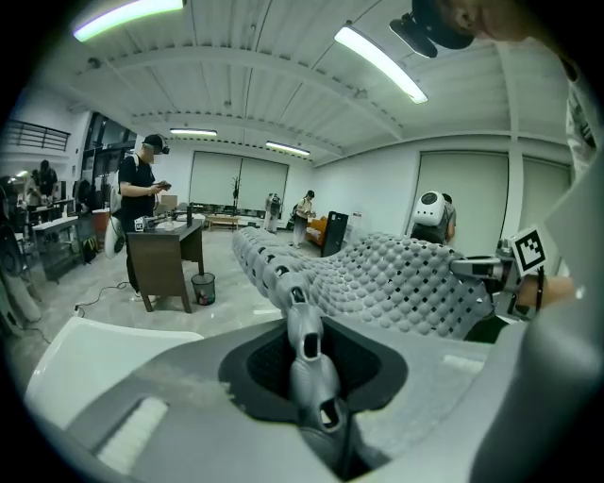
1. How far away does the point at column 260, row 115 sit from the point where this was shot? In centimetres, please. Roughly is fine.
221cm
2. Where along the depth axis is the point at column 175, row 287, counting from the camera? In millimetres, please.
881mm
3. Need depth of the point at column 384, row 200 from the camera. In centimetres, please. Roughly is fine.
242cm
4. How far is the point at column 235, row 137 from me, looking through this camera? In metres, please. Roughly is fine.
3.24m
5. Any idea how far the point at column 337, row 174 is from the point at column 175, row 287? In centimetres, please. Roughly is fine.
407cm
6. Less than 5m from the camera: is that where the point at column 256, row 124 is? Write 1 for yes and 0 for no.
1
